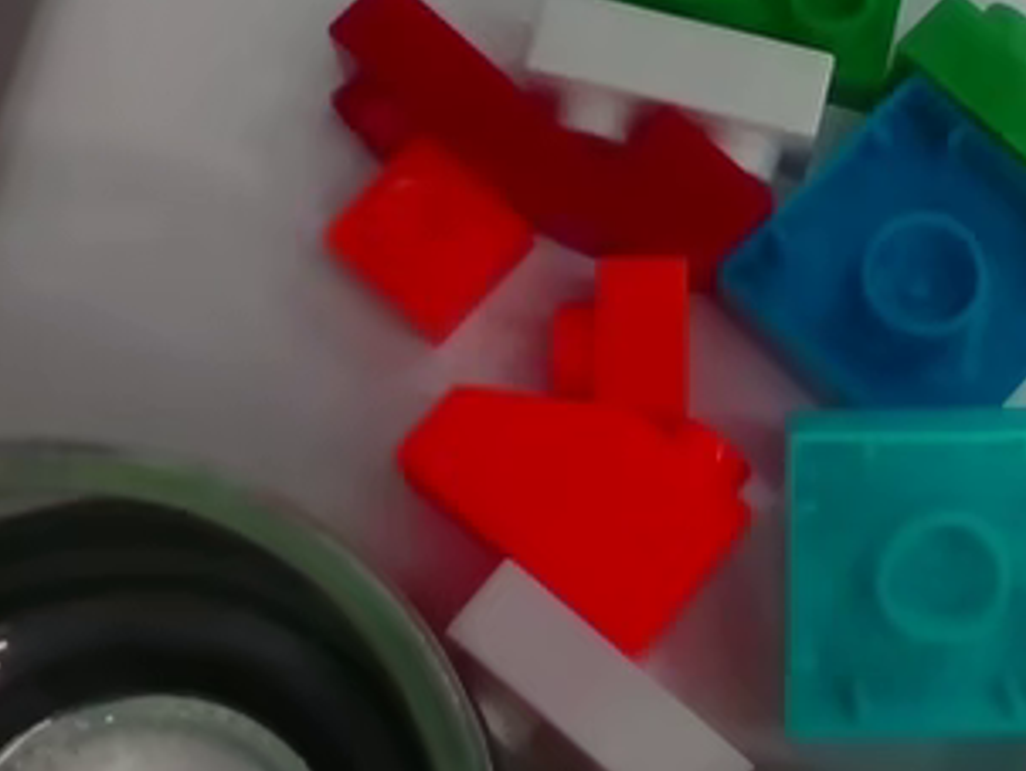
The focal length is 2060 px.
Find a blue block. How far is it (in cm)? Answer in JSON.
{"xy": [918, 276], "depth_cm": 22.0}
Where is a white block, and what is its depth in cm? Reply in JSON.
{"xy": [592, 697], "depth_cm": 20.0}
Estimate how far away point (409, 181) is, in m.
0.216
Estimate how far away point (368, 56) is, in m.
0.216
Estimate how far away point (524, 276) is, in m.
0.224
